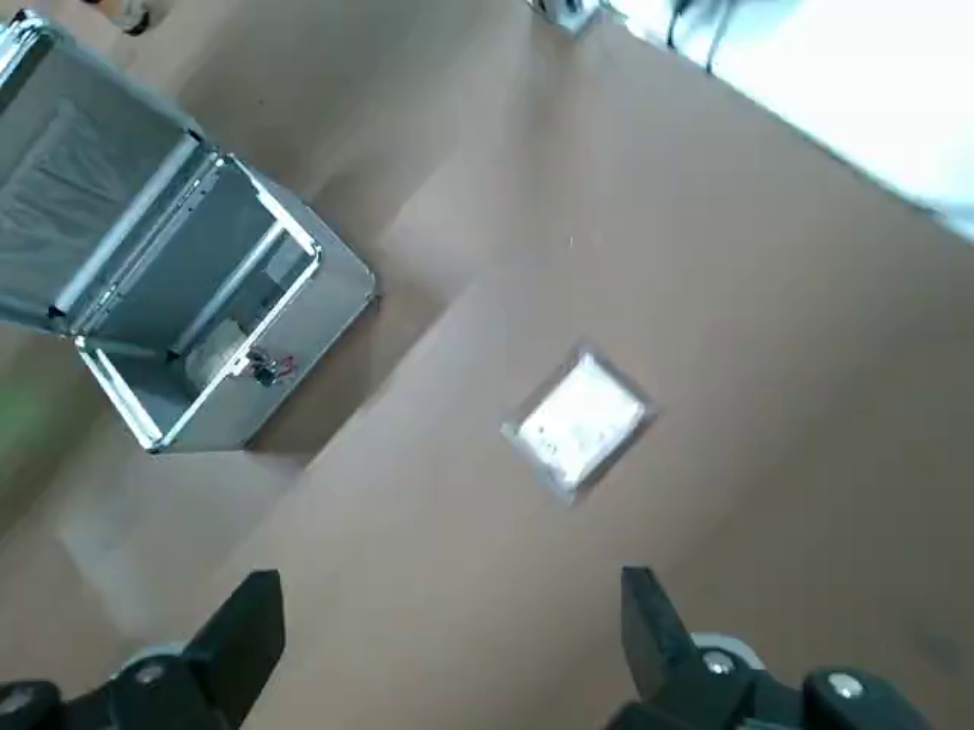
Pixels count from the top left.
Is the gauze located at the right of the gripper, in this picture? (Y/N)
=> Y
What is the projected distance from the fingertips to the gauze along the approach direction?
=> about 38.4 cm
